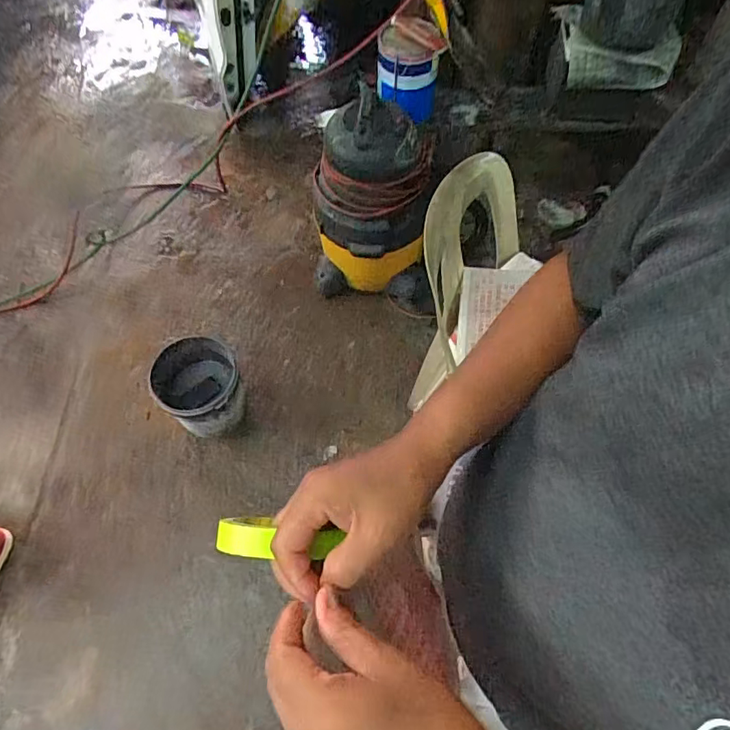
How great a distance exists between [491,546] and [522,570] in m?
0.035

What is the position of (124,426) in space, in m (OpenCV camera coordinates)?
(-0.738, 0.190, 1.608)

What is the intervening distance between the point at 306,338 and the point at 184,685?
1024mm

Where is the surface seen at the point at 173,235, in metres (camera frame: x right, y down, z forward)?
(-0.721, -0.486, 1.979)

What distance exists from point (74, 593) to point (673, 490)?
5.254ft

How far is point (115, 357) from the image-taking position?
1.750m

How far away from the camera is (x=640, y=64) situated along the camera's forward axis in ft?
5.283

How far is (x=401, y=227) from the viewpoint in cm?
159.9

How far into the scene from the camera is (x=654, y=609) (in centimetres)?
26.8

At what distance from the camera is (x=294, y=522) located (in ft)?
1.090

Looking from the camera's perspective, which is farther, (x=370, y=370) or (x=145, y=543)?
(x=370, y=370)

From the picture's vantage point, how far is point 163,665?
1.352 metres

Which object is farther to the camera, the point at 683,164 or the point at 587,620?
the point at 587,620

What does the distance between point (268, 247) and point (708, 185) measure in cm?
183.5

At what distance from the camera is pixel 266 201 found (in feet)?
7.206

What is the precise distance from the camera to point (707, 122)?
0.892 ft

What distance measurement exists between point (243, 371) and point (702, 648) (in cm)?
155.6

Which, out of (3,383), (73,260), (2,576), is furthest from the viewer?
(73,260)

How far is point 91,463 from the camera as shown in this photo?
1554 millimetres

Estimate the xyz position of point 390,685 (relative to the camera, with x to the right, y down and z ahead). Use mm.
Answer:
(13, 168, 276)

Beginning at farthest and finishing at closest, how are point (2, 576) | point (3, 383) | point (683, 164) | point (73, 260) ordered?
point (73, 260) → point (3, 383) → point (2, 576) → point (683, 164)

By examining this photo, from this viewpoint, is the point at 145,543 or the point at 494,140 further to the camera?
the point at 494,140

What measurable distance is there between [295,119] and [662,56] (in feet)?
5.179
